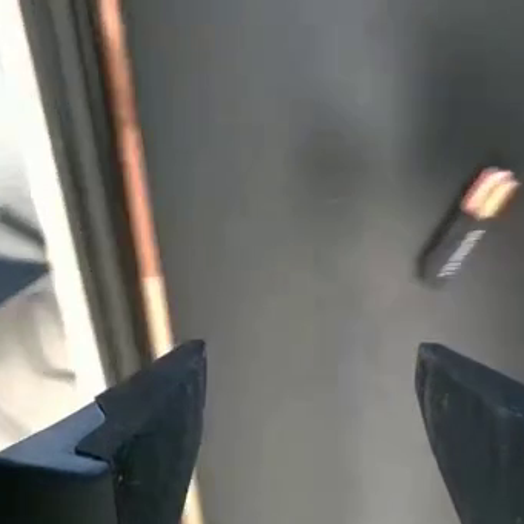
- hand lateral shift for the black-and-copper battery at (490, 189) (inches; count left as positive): -2.5
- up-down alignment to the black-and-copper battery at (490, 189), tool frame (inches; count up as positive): 1.1
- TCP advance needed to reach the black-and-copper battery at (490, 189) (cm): 6.7
